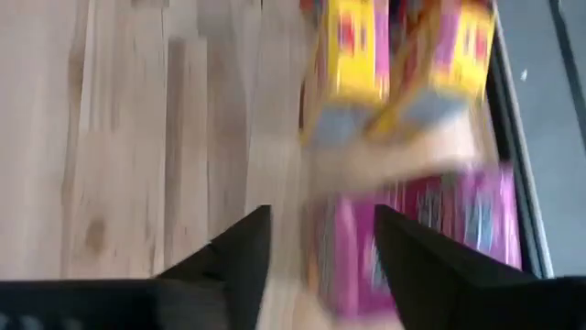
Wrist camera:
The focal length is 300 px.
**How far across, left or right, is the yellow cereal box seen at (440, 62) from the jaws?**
Right: 3.2in.

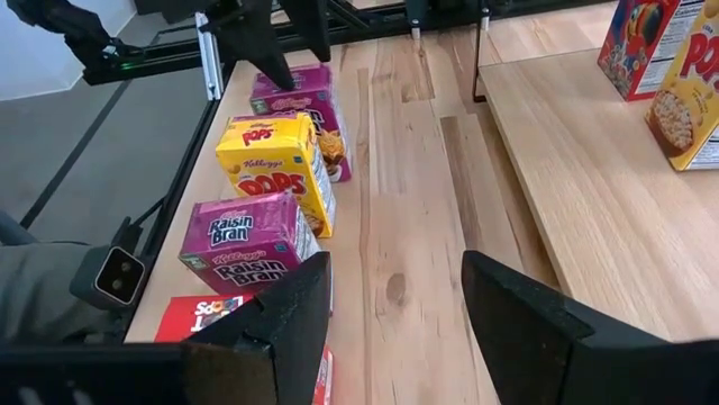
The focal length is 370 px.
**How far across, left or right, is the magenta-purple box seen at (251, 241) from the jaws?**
Left: 3.2in.

